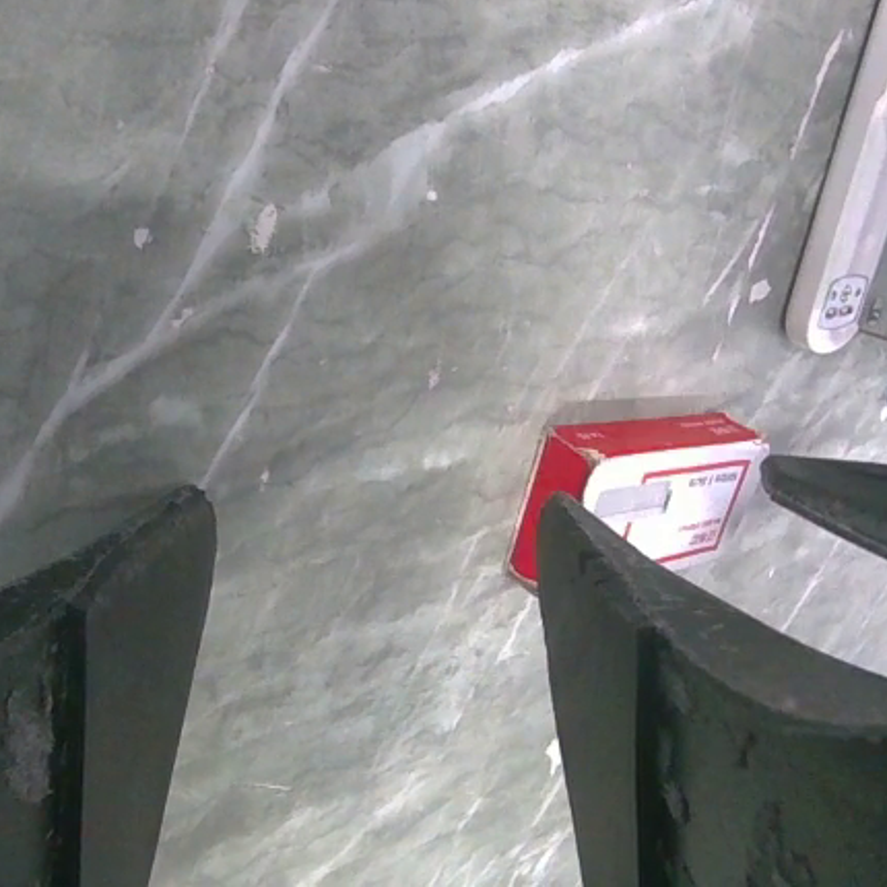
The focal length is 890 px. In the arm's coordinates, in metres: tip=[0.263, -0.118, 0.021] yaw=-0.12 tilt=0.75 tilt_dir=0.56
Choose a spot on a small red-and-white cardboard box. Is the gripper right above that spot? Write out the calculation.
Small red-and-white cardboard box: pixel (661, 473)
Spot straight below the gripper: (312, 456)
Offset right in the image ≈ 0.083 m
Offset up in the image ≈ -0.024 m
Image right, in the arm's axes = (cos(yaw), sin(yaw)) = (cos(-0.12), sin(-0.12)) = (0.993, -0.120)
Image up, in the arm's axes = (-sin(yaw), cos(yaw)) = (0.120, 0.993)
Move = offset right × image right + offset up × image up = 0.083 × (0.993, -0.120) + (-0.024) × (0.120, 0.993) = (0.080, -0.034) m
New position = tip + move = (0.263, -0.118) + (0.080, -0.034) = (0.343, -0.152) m
Length of the move = √(0.080² + (-0.034)²) = 0.087 m
Lined up (within 0.02 m)? 0.087 ≥ 0.02, so no
